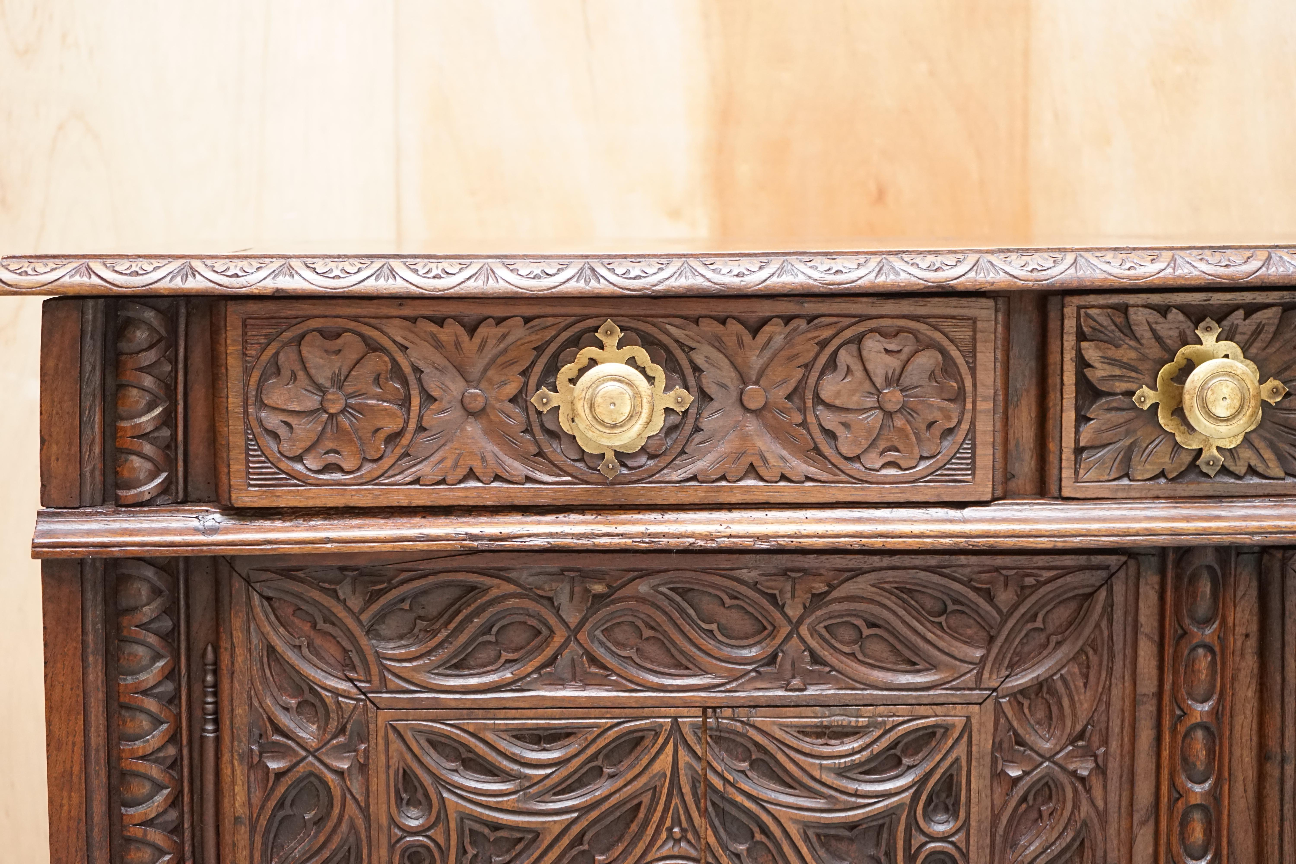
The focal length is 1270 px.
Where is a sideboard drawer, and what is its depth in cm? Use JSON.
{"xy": [610, 402], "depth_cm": 74.8}
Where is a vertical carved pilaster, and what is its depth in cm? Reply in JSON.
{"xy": [149, 401], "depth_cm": 76.6}
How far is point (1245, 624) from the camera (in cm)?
79.7
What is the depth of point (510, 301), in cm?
76.4
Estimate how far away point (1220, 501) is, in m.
0.778
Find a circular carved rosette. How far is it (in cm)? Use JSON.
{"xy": [889, 401], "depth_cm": 77.4}
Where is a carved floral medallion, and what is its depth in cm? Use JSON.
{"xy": [331, 402], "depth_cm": 76.4}
